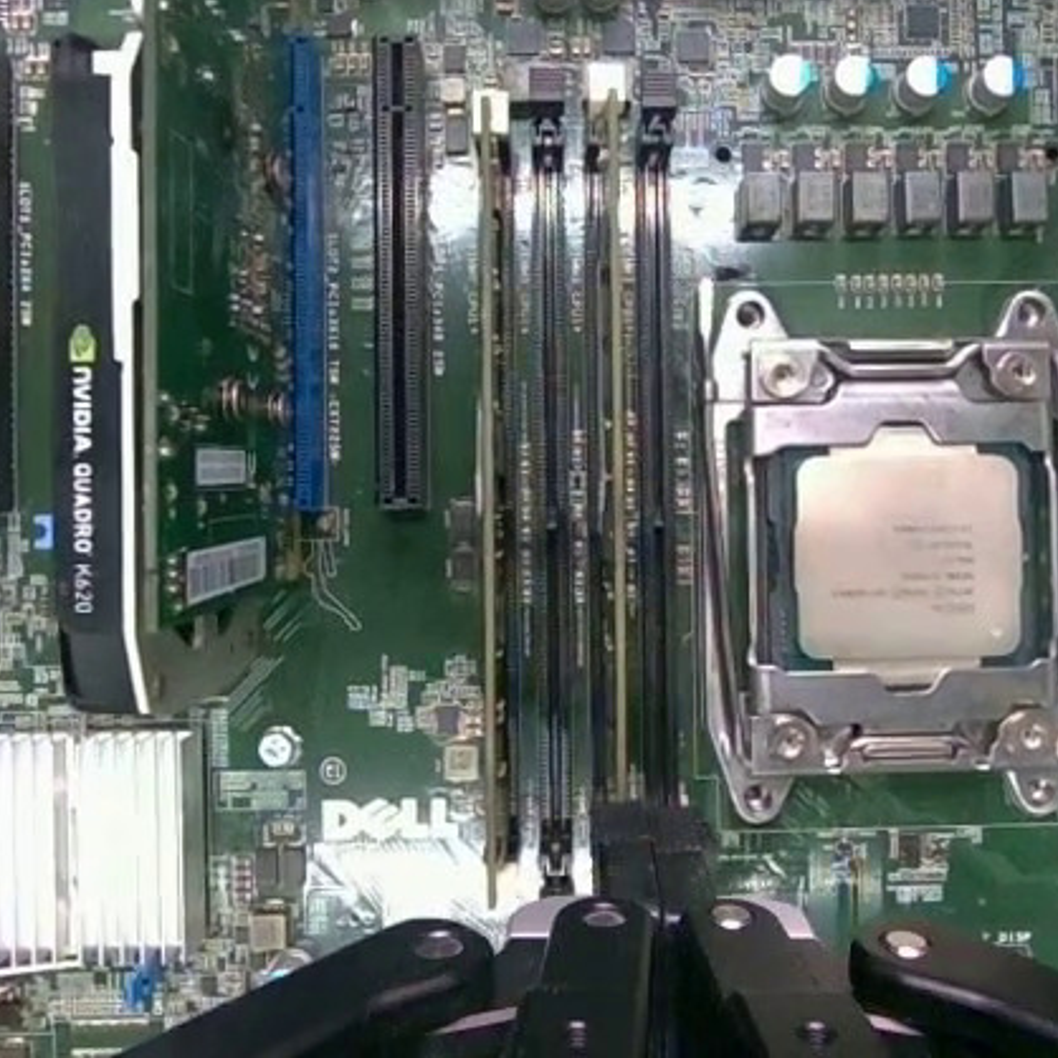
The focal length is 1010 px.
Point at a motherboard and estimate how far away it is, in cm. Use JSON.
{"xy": [454, 350], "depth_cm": 19.6}
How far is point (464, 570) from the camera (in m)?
0.195
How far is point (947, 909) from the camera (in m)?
0.196
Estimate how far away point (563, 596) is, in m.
0.194
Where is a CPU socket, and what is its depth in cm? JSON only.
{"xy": [899, 596], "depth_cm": 19.0}
